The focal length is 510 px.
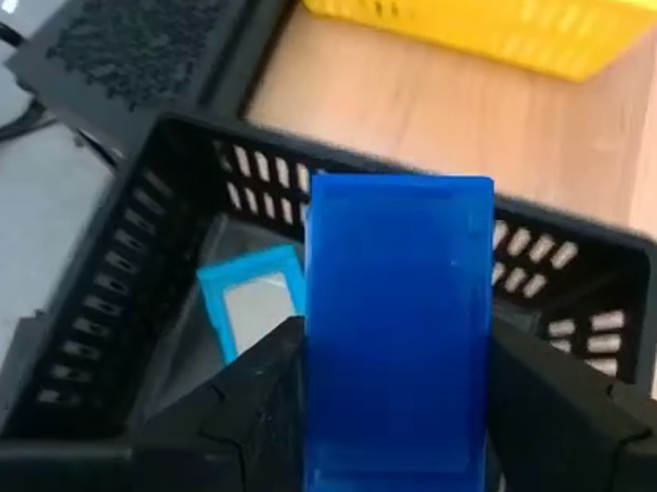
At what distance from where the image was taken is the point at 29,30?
127.8 centimetres

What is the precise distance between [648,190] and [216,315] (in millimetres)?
171

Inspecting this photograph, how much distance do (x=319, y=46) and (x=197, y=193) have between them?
9.2 cm

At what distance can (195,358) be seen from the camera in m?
0.182

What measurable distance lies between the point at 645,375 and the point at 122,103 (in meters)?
0.536

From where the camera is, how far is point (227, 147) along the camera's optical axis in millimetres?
161

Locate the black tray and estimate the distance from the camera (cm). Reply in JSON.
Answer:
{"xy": [575, 247], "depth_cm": 14.5}

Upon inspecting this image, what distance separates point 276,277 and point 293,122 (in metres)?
0.072

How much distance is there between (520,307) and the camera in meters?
0.180

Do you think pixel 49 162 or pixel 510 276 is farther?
pixel 49 162

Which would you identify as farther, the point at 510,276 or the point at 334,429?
the point at 510,276

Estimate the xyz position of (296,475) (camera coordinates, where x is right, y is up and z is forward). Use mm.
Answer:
(-5, -40, 89)

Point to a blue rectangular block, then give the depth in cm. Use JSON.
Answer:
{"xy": [399, 334], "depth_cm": 9.6}

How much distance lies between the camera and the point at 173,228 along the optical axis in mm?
175

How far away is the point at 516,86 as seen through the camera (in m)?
0.214

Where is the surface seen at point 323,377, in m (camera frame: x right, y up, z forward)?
(-0.001, -0.024, 0.096)

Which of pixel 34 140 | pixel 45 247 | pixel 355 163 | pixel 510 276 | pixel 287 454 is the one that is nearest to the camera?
pixel 287 454

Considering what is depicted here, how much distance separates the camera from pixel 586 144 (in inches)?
8.05

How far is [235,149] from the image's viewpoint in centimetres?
16.0
